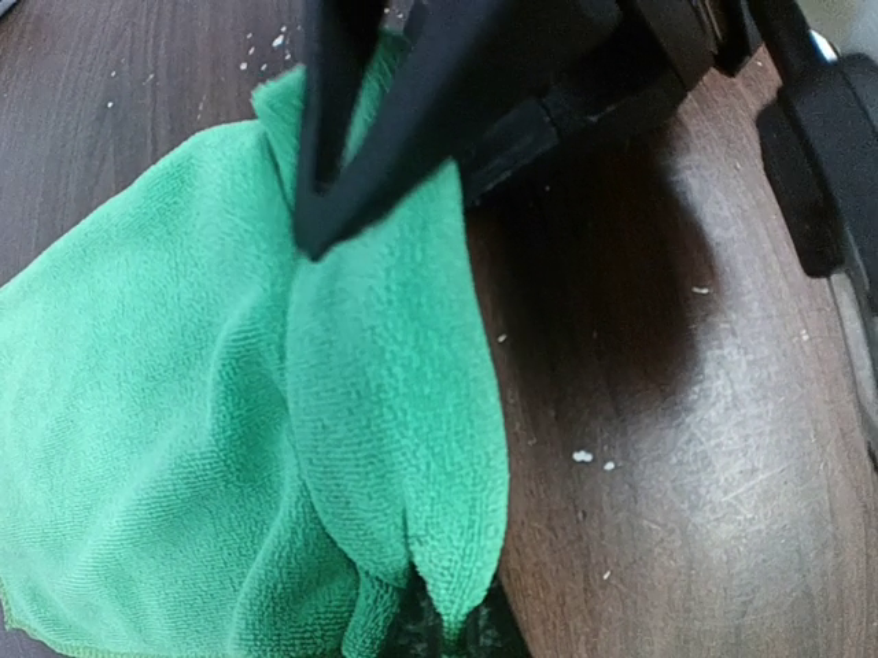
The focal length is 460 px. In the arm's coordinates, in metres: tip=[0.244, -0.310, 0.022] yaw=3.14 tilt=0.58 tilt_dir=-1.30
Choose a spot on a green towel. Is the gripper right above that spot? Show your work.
Green towel: pixel (251, 432)
Where the gripper would land: (456, 582)
Offset right in the picture ~ -0.048 m
Offset up in the picture ~ 0.033 m
Picture right, in the arm's axes = (cos(yaw), sin(yaw)) = (cos(3.14), sin(3.14)) = (-1.000, 0.002)
Picture up, in the arm's axes = (-sin(yaw), cos(yaw)) = (-0.002, -1.000)
Move = offset right * picture right + offset up * picture up = -0.048 * (-1.000, 0.002) + 0.033 * (-0.002, -1.000) = (0.048, -0.033) m
Target = tip + move = (0.244, -0.310) + (0.048, -0.033) = (0.292, -0.343) m
Distance to move = sqrt(0.048**2 + (-0.033)**2) = 0.058 m
Lined up (within 0.02 m)? 0.058 >= 0.02, so no
